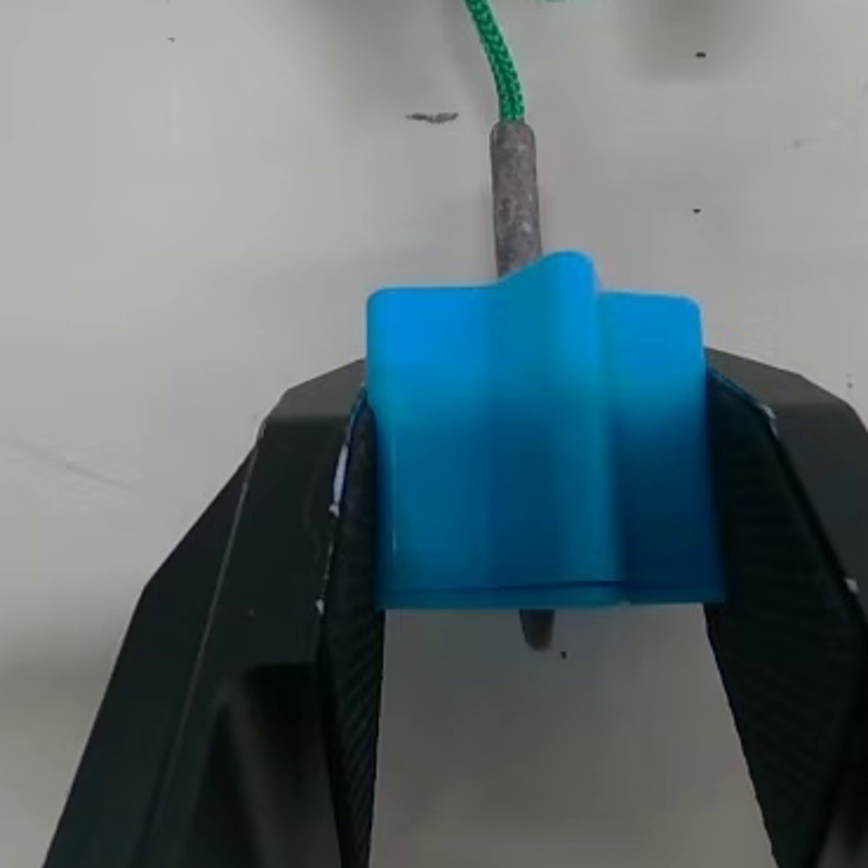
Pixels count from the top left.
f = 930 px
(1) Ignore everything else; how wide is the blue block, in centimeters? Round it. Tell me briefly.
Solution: About 3 cm, judging by the image.
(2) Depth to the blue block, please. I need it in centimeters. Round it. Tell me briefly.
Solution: Somewhere near 8 cm.
